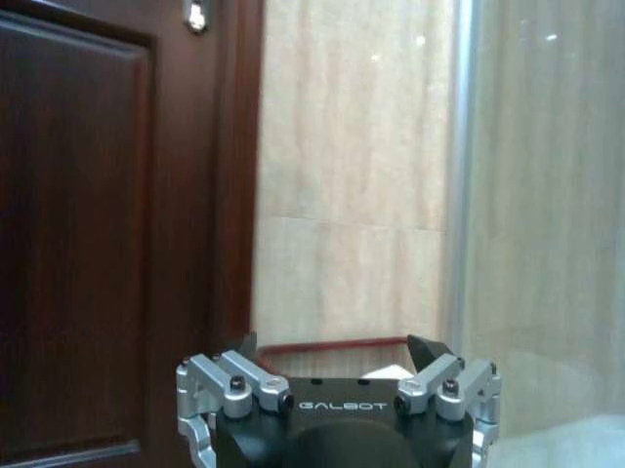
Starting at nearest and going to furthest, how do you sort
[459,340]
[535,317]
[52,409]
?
[52,409], [459,340], [535,317]

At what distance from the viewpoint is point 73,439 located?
66.1cm

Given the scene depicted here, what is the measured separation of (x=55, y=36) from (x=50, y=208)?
252 mm

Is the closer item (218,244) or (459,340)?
(218,244)

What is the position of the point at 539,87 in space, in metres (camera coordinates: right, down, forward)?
(0.657, -0.337, 0.936)

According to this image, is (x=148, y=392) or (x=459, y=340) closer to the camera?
(x=148, y=392)

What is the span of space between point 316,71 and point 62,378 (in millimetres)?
720

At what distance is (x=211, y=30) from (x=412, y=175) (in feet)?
1.75

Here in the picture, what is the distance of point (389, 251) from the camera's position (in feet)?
2.52

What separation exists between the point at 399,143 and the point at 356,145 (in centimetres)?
11.5

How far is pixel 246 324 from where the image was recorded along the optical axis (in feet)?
2.14

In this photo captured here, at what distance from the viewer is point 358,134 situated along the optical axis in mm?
738

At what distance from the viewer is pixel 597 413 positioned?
3.293ft

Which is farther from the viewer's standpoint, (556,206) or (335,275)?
(556,206)

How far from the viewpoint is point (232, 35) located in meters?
0.66

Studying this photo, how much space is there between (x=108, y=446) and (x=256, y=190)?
1.718 ft

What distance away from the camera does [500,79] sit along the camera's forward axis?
33.36 inches

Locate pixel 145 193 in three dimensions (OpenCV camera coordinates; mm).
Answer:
(-369, -73, 681)

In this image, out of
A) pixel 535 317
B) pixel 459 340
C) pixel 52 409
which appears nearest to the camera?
pixel 52 409

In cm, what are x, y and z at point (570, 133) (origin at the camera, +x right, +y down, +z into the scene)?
(78.5, -24.6, 98.1)

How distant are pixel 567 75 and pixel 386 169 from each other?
69.3cm

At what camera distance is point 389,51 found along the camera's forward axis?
758mm

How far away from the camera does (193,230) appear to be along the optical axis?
28.16 inches
